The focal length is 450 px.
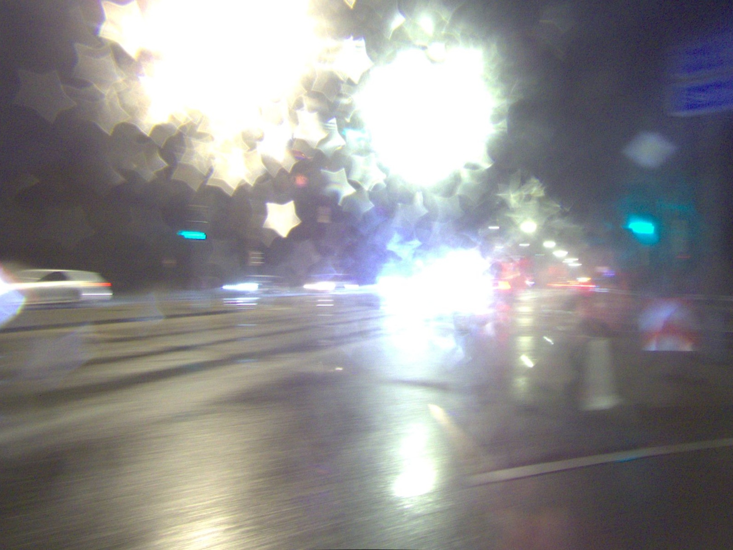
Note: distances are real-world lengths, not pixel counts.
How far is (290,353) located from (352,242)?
62417 millimetres

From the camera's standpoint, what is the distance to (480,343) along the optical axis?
9.71m

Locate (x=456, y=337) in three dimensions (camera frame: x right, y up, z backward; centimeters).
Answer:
(214, -143, -1070)

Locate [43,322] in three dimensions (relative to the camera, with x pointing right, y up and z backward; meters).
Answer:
(-7.28, -1.04, -10.23)

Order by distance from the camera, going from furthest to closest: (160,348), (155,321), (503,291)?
(503,291) > (155,321) > (160,348)

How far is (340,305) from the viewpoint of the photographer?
60.1 feet

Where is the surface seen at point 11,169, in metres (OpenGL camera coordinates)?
(-26.56, 7.57, -34.13)

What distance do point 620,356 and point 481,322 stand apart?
20.9 ft

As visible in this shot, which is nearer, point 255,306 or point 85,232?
point 255,306

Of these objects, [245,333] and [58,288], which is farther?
[58,288]

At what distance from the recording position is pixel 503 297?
28.5m

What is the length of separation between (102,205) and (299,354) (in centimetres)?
3895

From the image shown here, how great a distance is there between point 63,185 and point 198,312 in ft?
93.5

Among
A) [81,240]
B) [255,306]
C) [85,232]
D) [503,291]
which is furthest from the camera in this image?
[85,232]

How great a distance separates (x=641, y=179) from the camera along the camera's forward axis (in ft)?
31.7

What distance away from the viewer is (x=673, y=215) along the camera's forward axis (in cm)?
1625

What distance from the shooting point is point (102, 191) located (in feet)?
119

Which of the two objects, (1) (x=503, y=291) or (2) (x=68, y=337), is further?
(1) (x=503, y=291)

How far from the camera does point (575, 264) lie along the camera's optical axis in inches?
1760

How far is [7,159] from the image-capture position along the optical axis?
111 ft

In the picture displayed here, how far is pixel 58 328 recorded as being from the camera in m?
9.82

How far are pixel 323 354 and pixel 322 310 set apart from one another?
7.59m

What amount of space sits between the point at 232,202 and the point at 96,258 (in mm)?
21338
